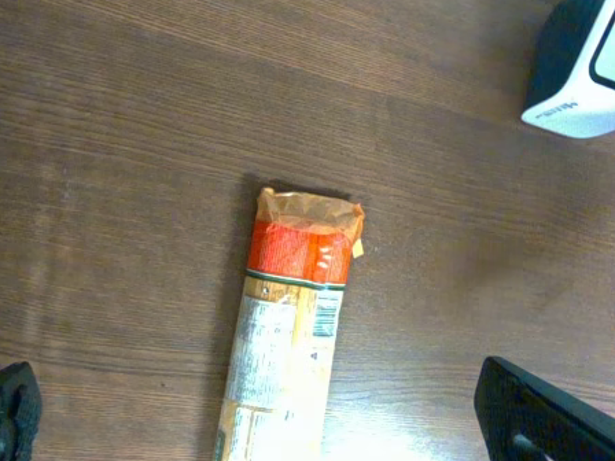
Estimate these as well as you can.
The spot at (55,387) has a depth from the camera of 0.320 meters.
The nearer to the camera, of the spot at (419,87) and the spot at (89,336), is the spot at (89,336).
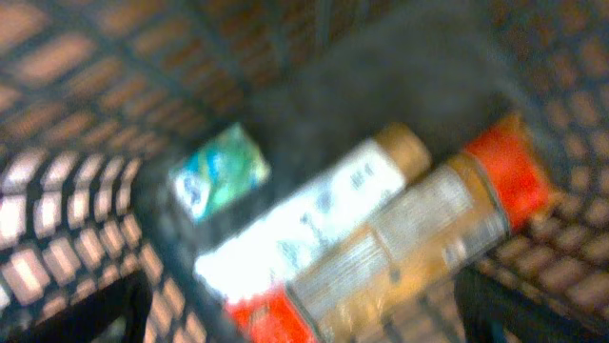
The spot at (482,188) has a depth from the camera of 0.249 meters.
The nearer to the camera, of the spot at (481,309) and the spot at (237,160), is the spot at (481,309).
